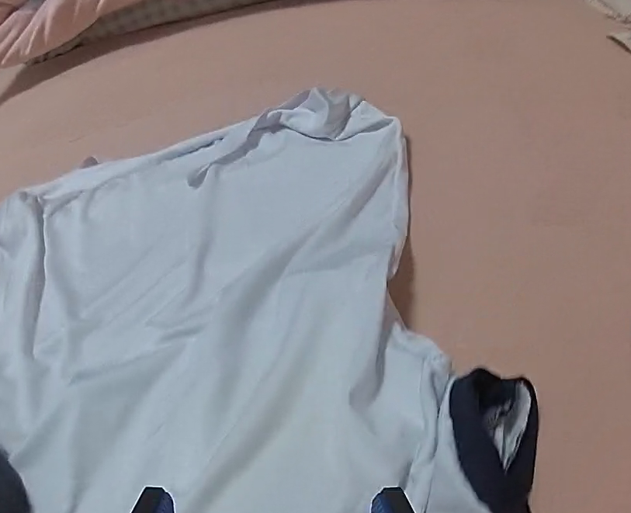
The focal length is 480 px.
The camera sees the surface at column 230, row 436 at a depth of 202 mm.
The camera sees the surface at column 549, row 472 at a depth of 181 mm.
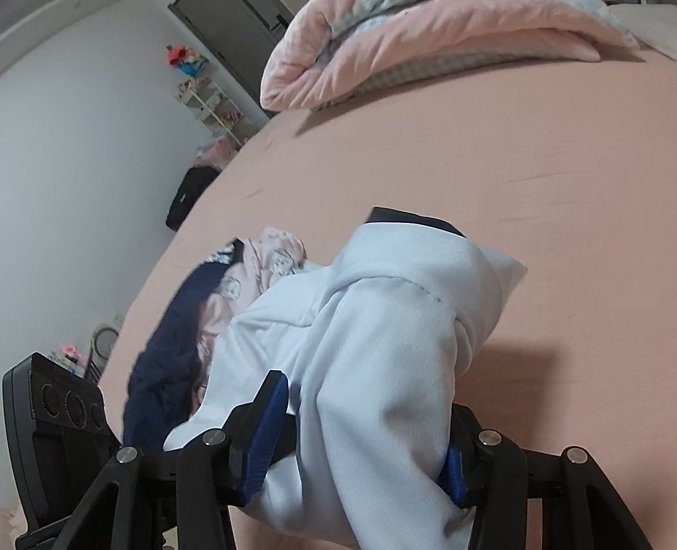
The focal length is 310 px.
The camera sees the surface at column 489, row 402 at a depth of 172 mm.
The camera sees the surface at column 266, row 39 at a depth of 2076 mm.
